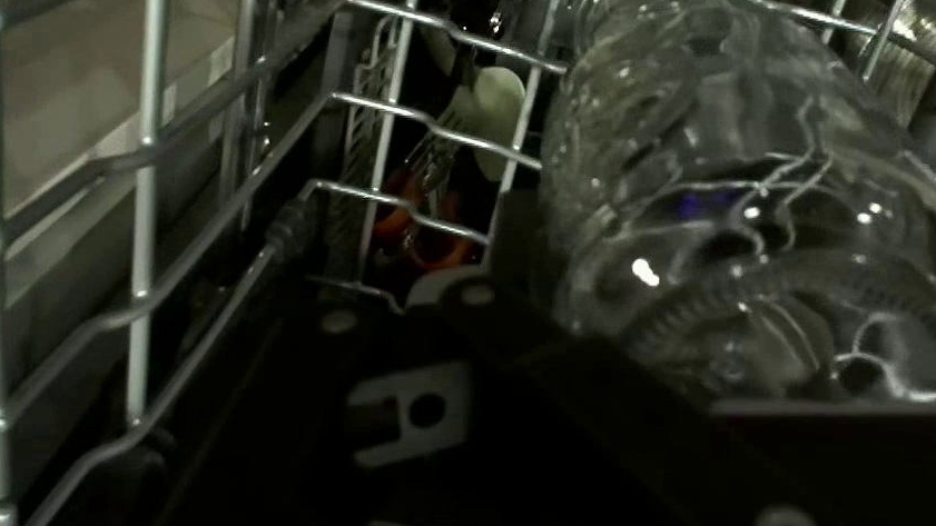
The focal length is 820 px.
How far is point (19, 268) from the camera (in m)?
0.266
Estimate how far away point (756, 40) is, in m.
0.171
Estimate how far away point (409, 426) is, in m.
0.114
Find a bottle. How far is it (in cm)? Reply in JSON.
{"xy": [759, 232], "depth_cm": 12.3}
